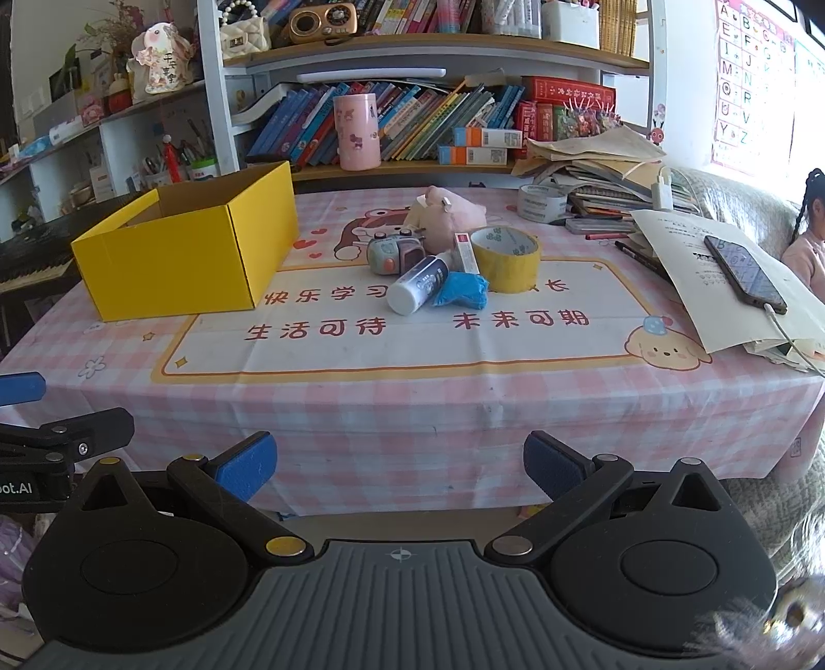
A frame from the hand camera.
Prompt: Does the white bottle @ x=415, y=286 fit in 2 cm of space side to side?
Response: no

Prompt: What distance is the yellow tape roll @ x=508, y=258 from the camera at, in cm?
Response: 37.1 cm

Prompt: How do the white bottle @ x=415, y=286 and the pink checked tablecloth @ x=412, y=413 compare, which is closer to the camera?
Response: the pink checked tablecloth

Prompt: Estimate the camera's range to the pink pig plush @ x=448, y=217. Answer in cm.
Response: 41.7 cm

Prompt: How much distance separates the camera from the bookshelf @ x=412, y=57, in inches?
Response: 27.6 in

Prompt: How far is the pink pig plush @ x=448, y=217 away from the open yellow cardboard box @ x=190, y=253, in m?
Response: 0.281 m

